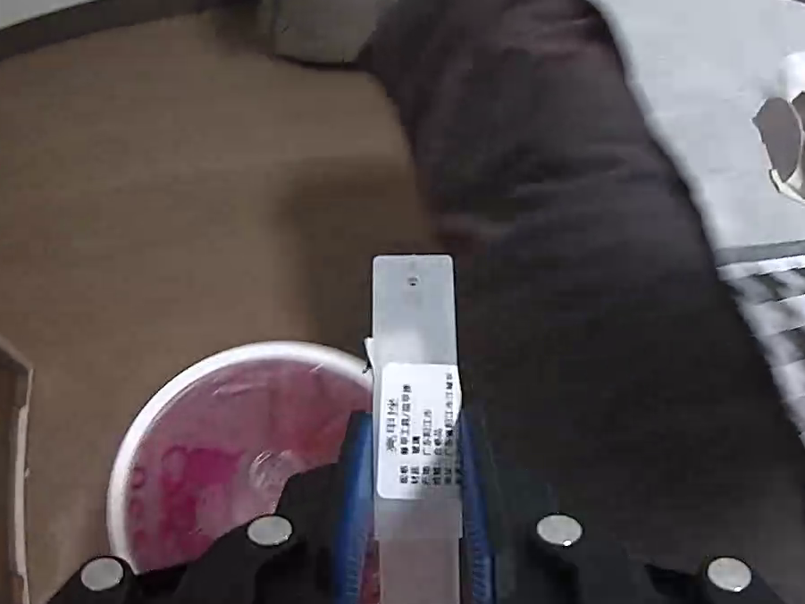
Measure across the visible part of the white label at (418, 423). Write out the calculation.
True span ≈ 3.0 cm
Edge pixels: (418, 364), (418, 499)
Span in pixels = 499 − 364 = 135 px
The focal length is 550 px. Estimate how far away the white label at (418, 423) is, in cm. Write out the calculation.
Distance from the camera = focal length × true span / span in pixels = 550 × 3.0 / 135 = 12.2 cm
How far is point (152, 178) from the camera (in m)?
0.841
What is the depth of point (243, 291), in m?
0.754
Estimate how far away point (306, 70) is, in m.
0.994
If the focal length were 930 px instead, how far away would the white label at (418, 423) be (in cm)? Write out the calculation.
Distance from the camera = focal length × true span / span in pixels = 930 × 3.0 / 135 = 20.7 cm
